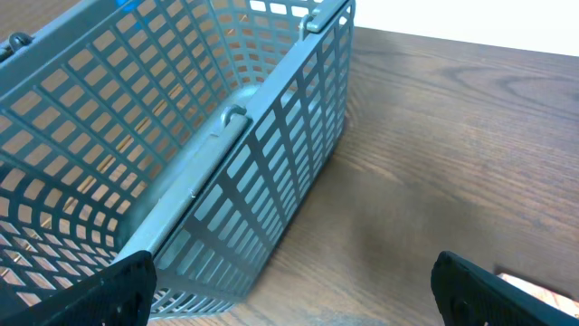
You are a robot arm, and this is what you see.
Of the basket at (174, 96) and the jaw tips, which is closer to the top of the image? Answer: the basket at (174, 96)
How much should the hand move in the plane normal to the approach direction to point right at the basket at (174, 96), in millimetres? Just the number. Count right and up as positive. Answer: (-183, -34)
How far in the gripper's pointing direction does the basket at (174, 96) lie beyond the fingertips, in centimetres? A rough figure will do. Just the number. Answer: 38
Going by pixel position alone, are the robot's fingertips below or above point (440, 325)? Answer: above
